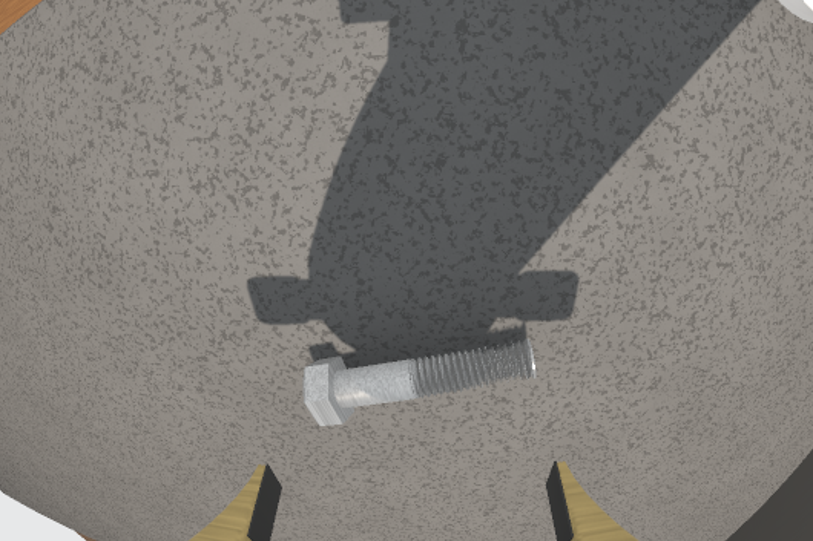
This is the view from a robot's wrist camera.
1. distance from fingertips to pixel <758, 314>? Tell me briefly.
Something like 22.2 cm.
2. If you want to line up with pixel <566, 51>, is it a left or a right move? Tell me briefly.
Easy: right.
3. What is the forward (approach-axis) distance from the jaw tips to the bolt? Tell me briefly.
Approximately 6.6 cm.
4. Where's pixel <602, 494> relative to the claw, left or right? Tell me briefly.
Right!
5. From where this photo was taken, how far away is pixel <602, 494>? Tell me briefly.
Somewhere near 29.4 cm.
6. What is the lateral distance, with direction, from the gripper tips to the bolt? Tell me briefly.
For the bolt: 0.4 cm to the left.
